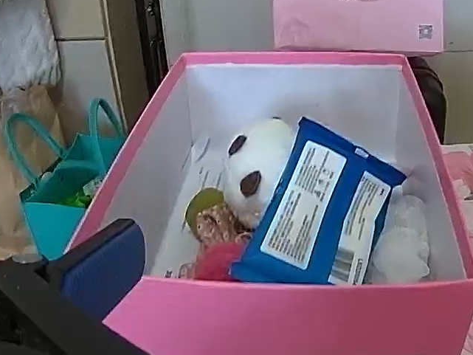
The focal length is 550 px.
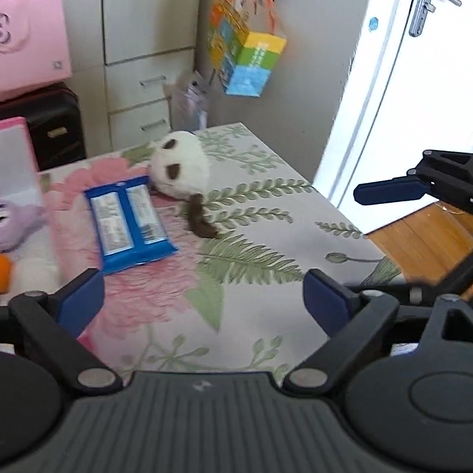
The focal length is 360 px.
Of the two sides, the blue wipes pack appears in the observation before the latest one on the right.
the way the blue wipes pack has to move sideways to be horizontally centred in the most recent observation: right.
